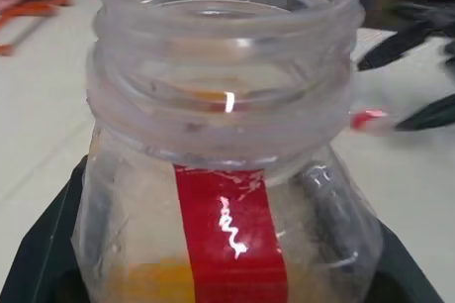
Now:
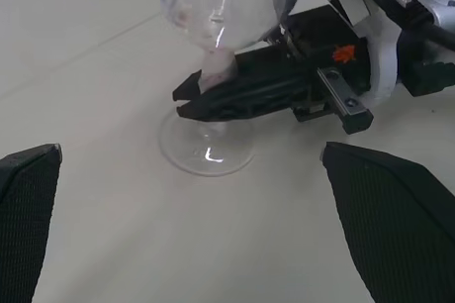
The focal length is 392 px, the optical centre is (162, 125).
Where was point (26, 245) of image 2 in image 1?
on the gripper
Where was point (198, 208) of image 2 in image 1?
out of view
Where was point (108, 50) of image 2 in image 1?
[0, 226]
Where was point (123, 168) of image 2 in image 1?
out of view
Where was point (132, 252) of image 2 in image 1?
out of view
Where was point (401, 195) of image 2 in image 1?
on the gripper
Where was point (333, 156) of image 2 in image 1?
on the gripper
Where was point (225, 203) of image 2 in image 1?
out of view
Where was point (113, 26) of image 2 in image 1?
out of view
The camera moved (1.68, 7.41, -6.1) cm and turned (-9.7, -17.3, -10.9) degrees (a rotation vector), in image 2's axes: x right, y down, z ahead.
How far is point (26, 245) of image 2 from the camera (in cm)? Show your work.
Match in image 1: it moves with the camera, so can't triangulate
Depth: about 7.7 cm
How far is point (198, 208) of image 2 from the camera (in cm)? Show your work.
Match in image 1: out of view, so can't triangulate
Depth: about 22.6 cm
